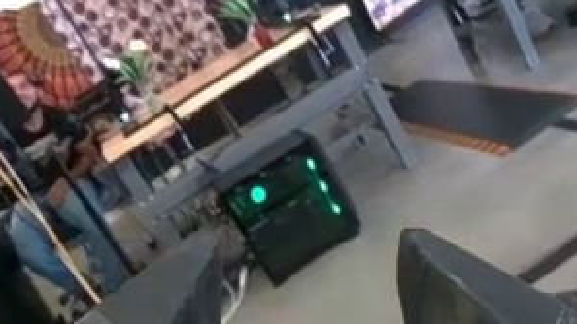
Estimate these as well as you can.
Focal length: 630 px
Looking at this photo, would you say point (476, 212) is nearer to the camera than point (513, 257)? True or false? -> false
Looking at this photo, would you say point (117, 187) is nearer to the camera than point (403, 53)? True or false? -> true
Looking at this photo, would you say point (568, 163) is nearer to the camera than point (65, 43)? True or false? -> true
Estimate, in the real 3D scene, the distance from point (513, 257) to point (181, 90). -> 5.2ft
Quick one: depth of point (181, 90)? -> 9.4ft
